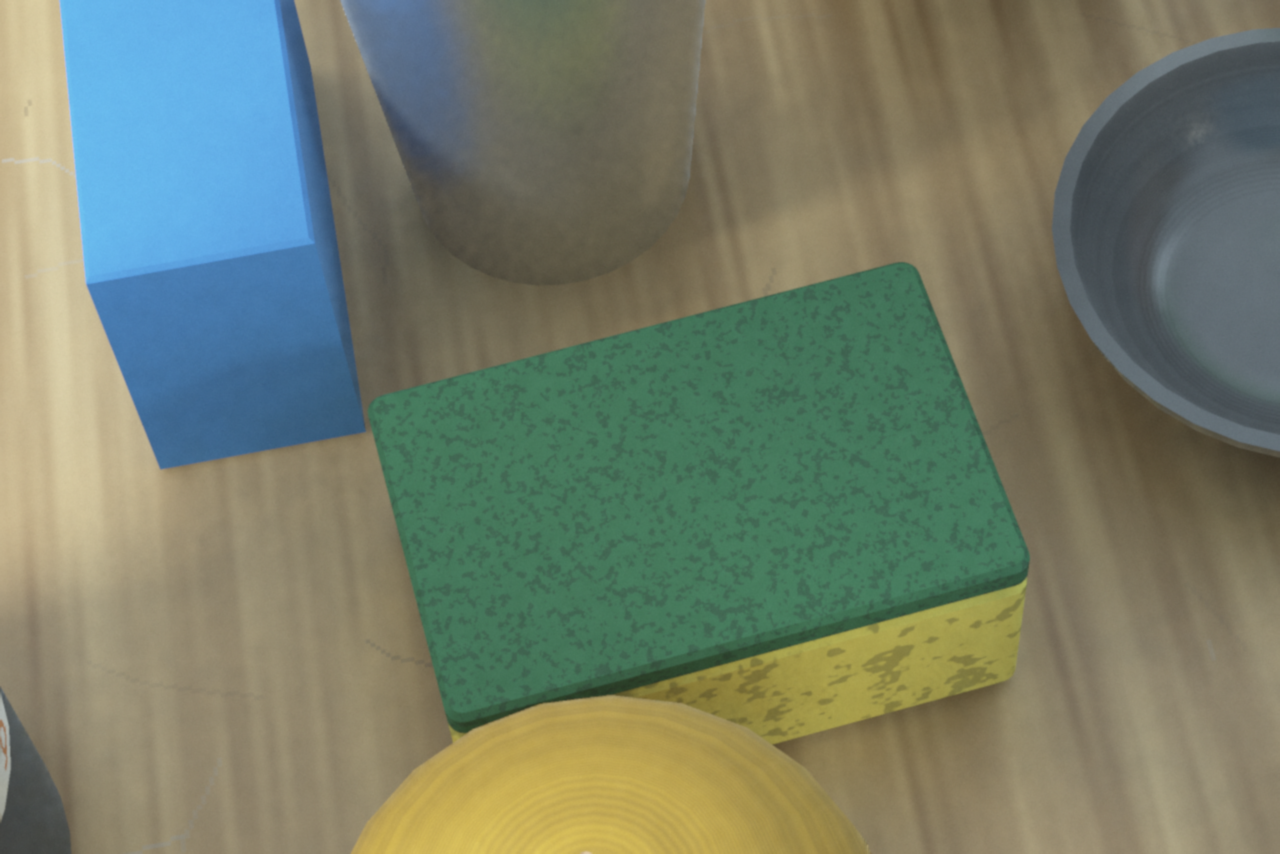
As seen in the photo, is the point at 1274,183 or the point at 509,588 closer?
the point at 509,588

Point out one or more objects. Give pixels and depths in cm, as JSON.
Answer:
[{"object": "box", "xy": [210, 223], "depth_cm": 43.8}]

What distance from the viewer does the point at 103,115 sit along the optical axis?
0.450 metres

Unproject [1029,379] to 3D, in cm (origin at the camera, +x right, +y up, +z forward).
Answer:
(6.7, 0.8, 48.4)

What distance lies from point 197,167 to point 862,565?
122 millimetres

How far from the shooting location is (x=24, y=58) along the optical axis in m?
0.533

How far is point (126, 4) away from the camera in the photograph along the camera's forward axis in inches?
18.19

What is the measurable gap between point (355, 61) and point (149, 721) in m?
0.137

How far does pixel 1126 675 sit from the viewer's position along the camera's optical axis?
0.454m

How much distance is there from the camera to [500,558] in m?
0.426

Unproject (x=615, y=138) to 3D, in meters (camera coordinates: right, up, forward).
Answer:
(-0.004, 0.047, 0.462)

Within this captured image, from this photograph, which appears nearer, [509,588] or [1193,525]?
[509,588]

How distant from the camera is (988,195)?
19.85 inches

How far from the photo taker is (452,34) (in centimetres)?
43.0

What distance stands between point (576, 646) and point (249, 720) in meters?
0.070

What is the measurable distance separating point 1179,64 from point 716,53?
3.43 inches

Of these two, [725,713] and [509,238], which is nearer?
[725,713]

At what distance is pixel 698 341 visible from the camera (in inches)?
17.49
